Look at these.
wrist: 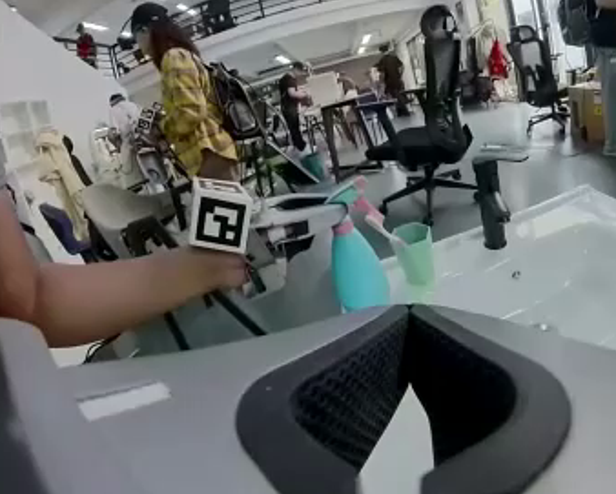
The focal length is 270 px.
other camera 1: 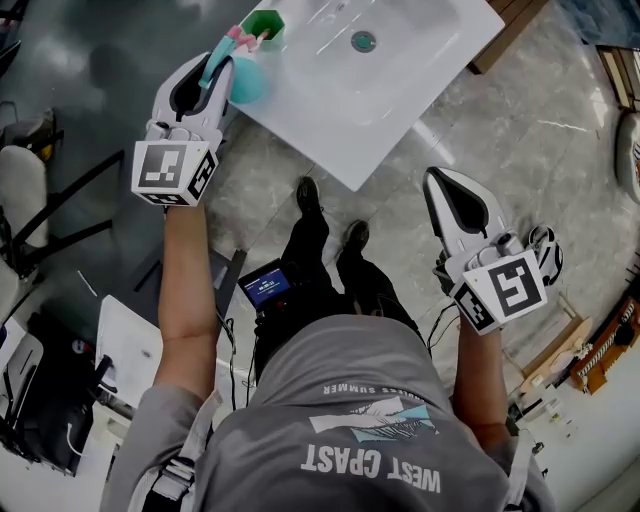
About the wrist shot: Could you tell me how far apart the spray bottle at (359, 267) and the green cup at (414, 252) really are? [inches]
~4.0 inches
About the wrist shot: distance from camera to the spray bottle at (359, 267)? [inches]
~16.0 inches
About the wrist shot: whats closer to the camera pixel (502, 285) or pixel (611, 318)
pixel (611, 318)
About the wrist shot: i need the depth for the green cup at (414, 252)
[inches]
~17.1 inches
